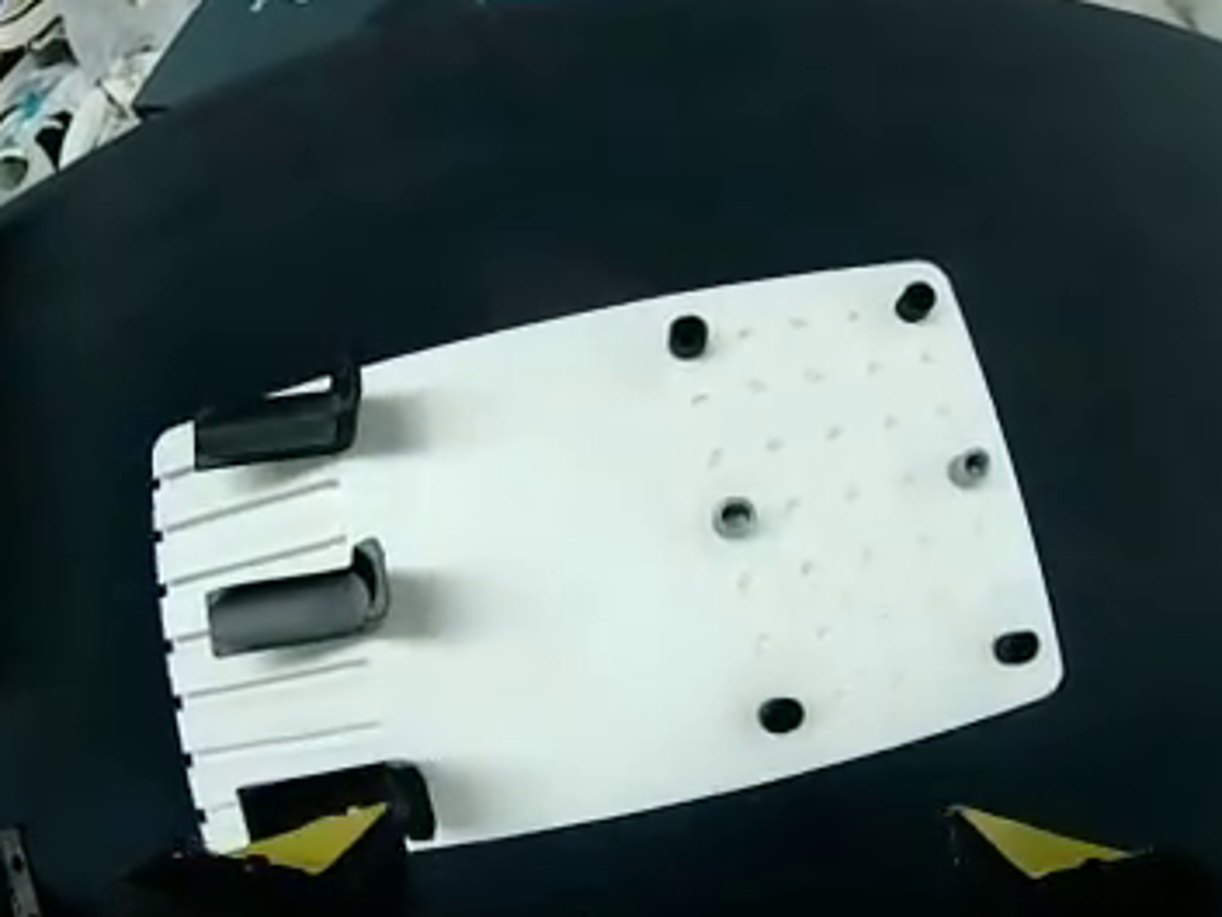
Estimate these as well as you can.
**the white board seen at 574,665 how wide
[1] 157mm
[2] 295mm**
1

